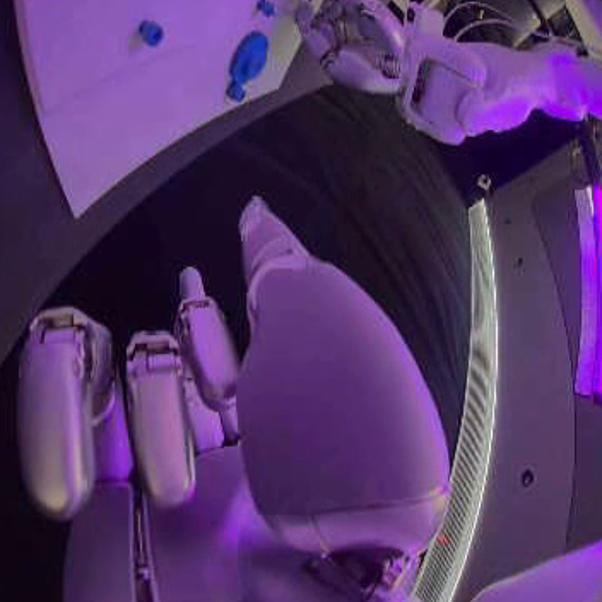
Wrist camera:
Query: How far away does pixel (452,248) sit from the point where this was shot?
A: 159 cm
B: 44 cm
C: 303 cm
D: 83 cm
Result: A: 159 cm
Query: How far away does pixel (414,187) sit from the point where this was shot?
A: 145 cm
B: 102 cm
C: 206 cm
Result: A: 145 cm
Query: How far away does pixel (122,130) sit from the point where this was shot?
A: 80 cm
B: 26 cm
C: 46 cm
D: 15 cm
Result: D: 15 cm
Query: How far away does pixel (354,105) sit from the point where this was shot?
A: 60 cm
B: 130 cm
C: 27 cm
Result: B: 130 cm
